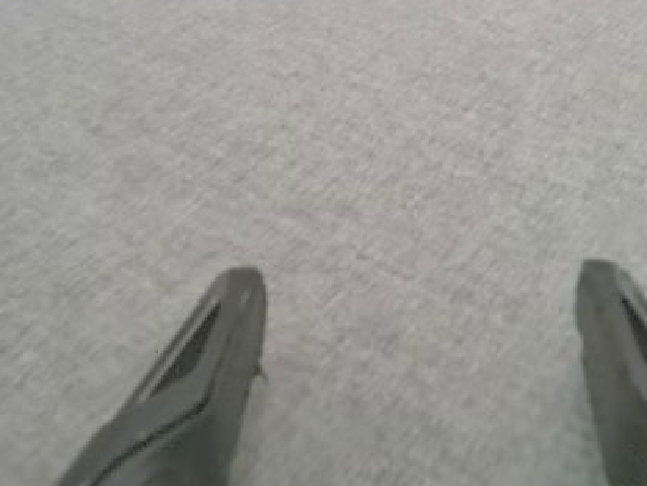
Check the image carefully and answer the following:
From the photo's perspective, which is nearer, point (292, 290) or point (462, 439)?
point (462, 439)

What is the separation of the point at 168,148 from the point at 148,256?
0.03 m

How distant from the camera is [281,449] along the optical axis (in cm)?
10.0

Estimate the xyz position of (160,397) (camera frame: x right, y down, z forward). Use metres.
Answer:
(-0.018, 0.017, 0.088)

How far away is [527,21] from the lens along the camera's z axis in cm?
18.4

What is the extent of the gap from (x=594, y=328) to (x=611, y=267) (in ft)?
0.04

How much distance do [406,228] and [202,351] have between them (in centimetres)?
4.7

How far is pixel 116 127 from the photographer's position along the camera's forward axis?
0.16m

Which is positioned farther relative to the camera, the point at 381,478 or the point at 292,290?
the point at 292,290

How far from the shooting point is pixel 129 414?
8.6cm

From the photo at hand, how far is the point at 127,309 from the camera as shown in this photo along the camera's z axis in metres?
0.12

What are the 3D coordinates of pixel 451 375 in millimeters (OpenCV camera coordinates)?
(18, 18, 105)

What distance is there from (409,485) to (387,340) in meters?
0.02

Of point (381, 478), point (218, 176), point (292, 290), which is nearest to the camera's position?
point (381, 478)

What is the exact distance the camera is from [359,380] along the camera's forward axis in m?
0.11

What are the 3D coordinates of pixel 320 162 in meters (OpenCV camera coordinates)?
(0.000, -0.015, 0.143)

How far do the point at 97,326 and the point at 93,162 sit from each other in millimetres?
42

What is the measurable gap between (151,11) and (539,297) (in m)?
0.13

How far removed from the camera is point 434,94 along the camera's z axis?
15.9cm

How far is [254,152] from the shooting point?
5.79 inches

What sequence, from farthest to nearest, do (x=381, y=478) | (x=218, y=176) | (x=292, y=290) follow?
1. (x=218, y=176)
2. (x=292, y=290)
3. (x=381, y=478)

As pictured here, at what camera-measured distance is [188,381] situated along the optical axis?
89 mm
